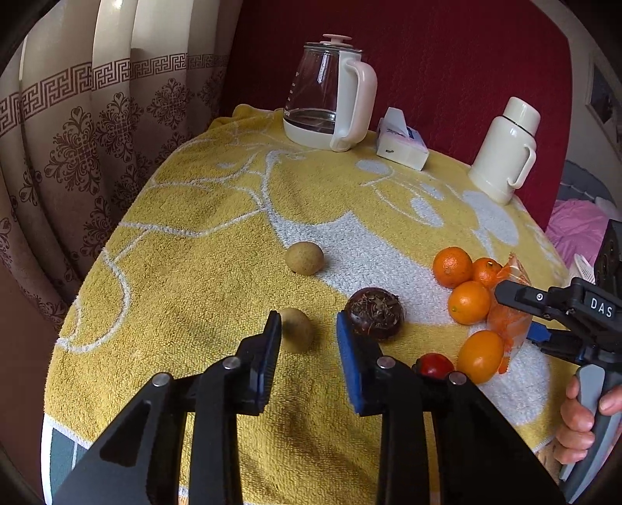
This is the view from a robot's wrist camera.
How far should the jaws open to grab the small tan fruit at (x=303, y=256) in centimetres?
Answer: 3 centimeters
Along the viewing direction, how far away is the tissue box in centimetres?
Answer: 36 centimeters
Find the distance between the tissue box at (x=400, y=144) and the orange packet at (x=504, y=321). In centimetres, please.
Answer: 34 centimeters
